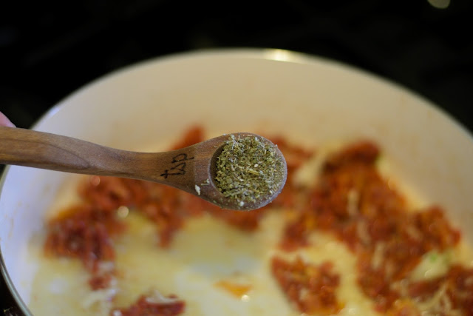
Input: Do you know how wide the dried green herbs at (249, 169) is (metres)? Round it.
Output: Around 0.03 m across.
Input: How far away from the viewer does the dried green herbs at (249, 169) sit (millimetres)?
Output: Somewhere near 258 mm.
